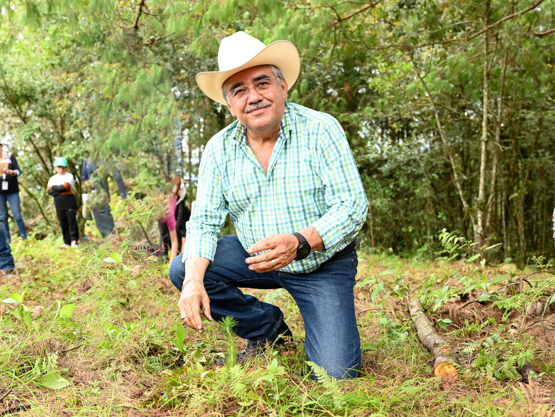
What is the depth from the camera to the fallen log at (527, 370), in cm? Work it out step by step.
Edges: (524, 361), (536, 377)
Actual span parallel to the image plane: about 8.5 cm
Apparent span = sqrt((536 - 524)^2 + (377 - 361)^2) = 20 px
Focal length: about 450 px
Depth = focal length * actual span / apparent span = 450 * 8.5 / 20 = 191.2 cm
